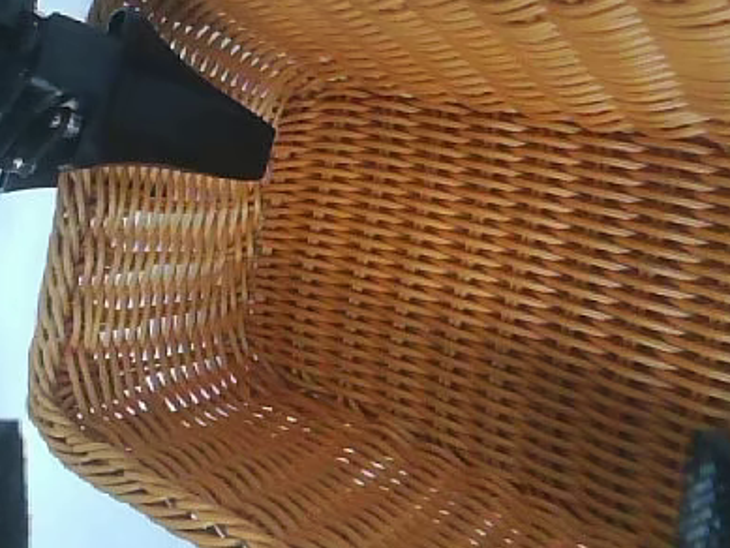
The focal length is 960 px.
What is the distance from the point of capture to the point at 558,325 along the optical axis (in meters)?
0.329

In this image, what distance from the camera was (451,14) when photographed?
0.281 m

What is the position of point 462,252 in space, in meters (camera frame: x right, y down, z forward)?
(0.036, -0.008, 0.353)

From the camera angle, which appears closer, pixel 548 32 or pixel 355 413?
pixel 548 32

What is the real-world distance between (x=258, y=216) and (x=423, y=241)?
0.086 m

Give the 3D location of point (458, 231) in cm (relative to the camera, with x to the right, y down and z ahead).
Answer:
(3.5, -1.6, 35.4)

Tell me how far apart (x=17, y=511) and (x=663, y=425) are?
235 millimetres

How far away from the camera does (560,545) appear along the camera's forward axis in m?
0.311

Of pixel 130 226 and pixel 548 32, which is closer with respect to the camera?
pixel 548 32

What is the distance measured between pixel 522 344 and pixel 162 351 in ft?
0.500

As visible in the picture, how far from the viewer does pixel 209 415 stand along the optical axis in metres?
0.386

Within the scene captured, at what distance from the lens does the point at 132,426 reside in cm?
37.1

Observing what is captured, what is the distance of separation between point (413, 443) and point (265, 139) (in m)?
0.127

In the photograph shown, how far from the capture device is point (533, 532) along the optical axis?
1.038ft

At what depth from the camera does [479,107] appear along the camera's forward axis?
13.76 inches

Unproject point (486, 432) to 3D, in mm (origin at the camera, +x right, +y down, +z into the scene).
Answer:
(43, 56, 344)

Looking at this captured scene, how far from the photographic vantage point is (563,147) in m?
0.329

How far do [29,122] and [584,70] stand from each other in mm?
169

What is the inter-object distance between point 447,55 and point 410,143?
5.8 centimetres

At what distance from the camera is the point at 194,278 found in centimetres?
40.5

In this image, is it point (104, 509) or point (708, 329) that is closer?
point (708, 329)
